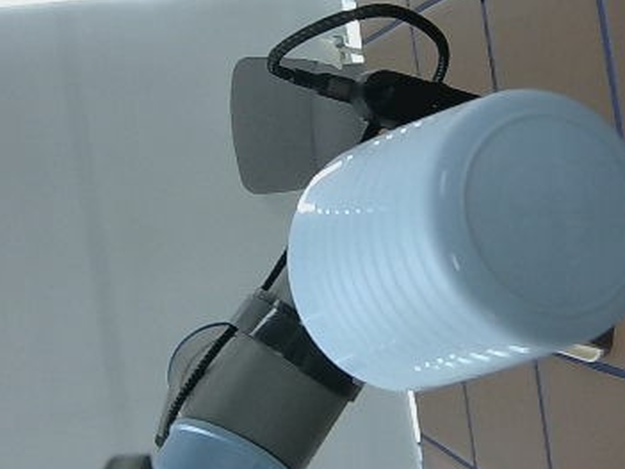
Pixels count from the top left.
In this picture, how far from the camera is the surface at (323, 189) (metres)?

roughly 0.291 metres

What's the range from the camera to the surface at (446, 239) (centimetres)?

roughly 22.2 centimetres

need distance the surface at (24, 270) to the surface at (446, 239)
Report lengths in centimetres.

roughly 151.9 centimetres

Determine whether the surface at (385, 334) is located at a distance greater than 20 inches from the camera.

no

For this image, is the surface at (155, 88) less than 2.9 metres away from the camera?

yes

